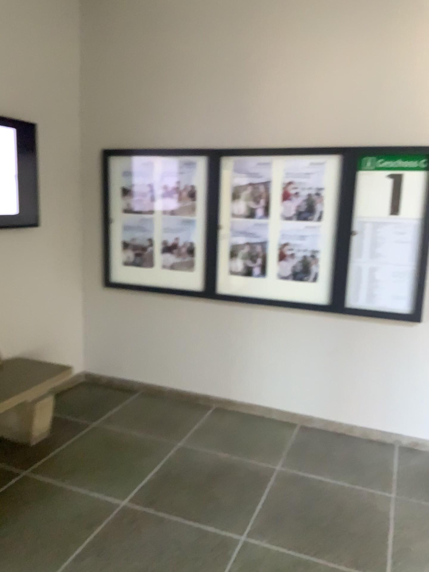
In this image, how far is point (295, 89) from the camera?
3.29 m

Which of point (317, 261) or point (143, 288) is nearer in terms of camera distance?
point (317, 261)

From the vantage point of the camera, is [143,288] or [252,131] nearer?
[252,131]

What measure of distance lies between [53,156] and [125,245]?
0.88 meters

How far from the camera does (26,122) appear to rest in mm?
3363

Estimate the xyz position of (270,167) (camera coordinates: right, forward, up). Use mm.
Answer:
(404, 3422, 797)

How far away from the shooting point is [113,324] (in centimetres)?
414

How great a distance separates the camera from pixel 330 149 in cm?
325

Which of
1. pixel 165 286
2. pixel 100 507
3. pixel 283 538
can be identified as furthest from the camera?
pixel 165 286

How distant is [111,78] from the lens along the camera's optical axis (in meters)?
3.80

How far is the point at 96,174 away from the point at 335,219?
200 cm

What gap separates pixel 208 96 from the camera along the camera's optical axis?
3.53 metres

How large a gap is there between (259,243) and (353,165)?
0.85 m

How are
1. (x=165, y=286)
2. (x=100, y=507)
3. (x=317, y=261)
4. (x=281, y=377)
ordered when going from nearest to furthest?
(x=100, y=507) < (x=317, y=261) < (x=281, y=377) < (x=165, y=286)

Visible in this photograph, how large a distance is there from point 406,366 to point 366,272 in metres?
0.70

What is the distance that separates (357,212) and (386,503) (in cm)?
179

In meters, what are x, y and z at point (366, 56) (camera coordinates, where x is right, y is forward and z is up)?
(0.98, 3.09, 1.44)

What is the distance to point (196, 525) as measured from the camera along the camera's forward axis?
2438 mm

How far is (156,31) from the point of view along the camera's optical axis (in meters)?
3.63

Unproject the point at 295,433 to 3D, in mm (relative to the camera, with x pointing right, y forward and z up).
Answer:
(578, 3422, -1093)

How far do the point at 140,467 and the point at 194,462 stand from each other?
33 centimetres

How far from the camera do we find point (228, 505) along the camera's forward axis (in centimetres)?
260

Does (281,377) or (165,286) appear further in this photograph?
(165,286)
